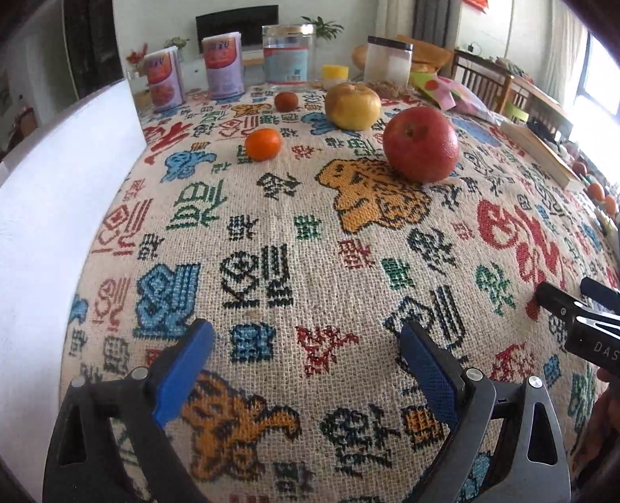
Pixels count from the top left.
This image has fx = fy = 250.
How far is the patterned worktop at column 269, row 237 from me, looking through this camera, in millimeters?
152 millimeters
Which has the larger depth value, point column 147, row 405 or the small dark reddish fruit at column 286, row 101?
The small dark reddish fruit at column 286, row 101
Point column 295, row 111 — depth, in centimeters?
29.5 centimeters
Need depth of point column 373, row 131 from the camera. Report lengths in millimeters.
260 millimeters
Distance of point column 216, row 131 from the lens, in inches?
10.2 inches
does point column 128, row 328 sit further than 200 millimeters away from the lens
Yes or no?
No
